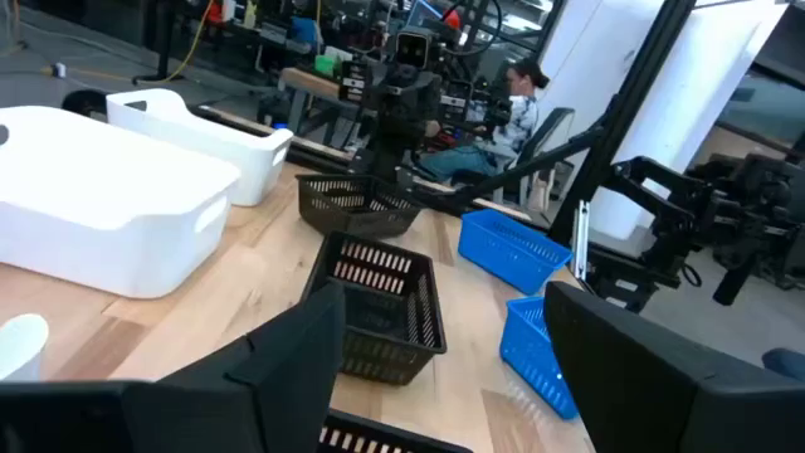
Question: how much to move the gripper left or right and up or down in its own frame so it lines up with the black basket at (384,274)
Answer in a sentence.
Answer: To center the black basket at (384,274) on the tool axis, the gripper moves 4 cm left and 14 cm down.

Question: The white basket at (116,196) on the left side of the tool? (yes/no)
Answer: yes

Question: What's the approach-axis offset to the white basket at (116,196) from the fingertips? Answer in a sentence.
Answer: Along the gripper's pointing direction, the white basket at (116,196) lies ahead of the fingertips by 29 cm.

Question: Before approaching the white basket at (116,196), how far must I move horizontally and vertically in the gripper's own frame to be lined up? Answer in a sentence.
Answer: The sideways and vertical offset from the gripper's axis to the white basket at (116,196) is 30 cm left and 5 cm down.

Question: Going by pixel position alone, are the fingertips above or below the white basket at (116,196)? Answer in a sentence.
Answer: In the picture, the fingertips are below the white basket at (116,196).

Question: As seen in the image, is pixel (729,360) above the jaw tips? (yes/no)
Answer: No.

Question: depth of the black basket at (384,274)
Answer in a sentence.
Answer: The black basket at (384,274) sits 44 cm from the camera.

